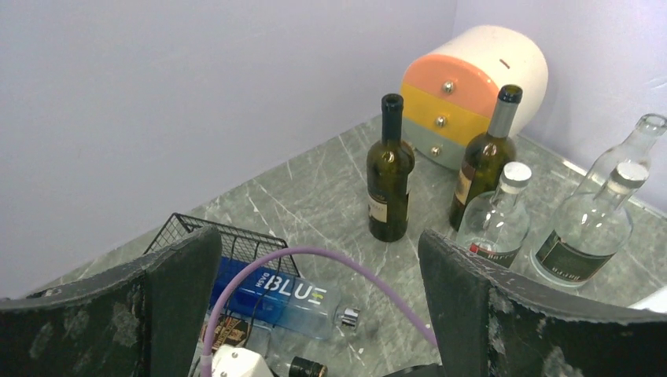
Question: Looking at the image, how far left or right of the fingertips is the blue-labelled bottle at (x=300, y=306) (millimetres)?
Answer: 42 to the left

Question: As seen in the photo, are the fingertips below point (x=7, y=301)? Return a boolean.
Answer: false

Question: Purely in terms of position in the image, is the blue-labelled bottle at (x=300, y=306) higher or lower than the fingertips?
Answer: lower

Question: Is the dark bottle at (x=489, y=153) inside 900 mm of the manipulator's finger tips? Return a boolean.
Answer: true

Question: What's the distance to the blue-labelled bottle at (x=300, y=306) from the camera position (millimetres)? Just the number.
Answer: 490

